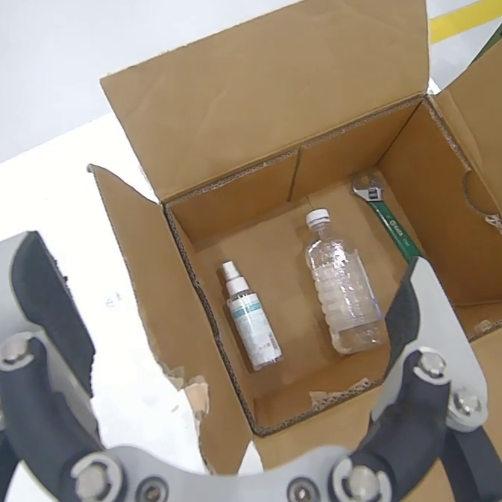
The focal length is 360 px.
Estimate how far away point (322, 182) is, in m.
0.489
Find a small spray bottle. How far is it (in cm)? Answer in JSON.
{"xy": [246, 309], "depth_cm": 44.6}
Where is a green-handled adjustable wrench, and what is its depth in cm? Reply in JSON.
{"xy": [365, 186], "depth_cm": 51.0}
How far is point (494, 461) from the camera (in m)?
0.076
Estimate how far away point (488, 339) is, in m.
0.296
